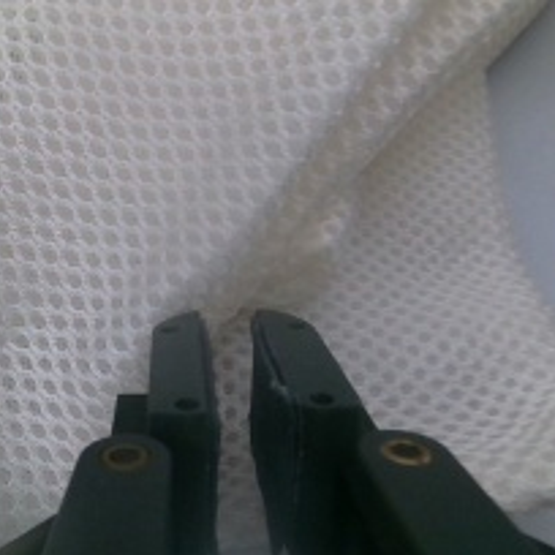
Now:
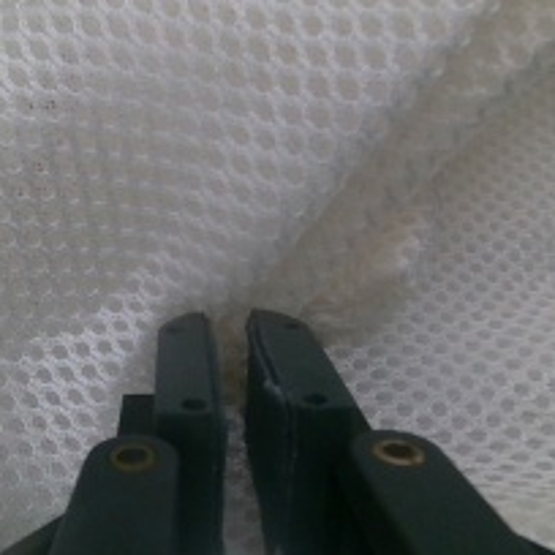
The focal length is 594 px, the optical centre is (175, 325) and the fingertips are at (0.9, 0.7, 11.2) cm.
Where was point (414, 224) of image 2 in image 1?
[338, 208]
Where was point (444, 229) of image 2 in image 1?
[367, 217]
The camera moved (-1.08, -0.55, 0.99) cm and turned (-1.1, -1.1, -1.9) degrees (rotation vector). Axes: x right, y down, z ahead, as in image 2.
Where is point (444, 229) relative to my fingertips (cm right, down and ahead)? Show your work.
In image 1: (367, 217)
Lens distortion: small
Without the rotation = (367, 217) rotated by (1.1, 1.1, 1.9) degrees = (384, 211)
Disparity in x = 384 − 444 = -60 px
Pixels from centre = 384 − 175 = 209 px
Depth = (focal length × move right − pixels from centre × move ahead) / disparity = (594 × (-1.08) − 209 × 0.99) / (-60) = (-641.52 − 206.91) / (-60) = -848.43 / (-60) = 14.1 cm
Right of the camera = (x − centre x) × depth / focal length = (444 − 175) × 14.1 / 594 = 6.4 cm
Down from the camera = (y − centre y) × depth / focal length = (229 − 325) × 14.1 / 594 = -2.3 cm
From the fingertips = (right, down, depth) − fingertips = (6.4, -2.3, 14.1) − (0.9, 0.7, 11.2) = (5.5, -3.0, 2.9) cm
Between the fingers? no
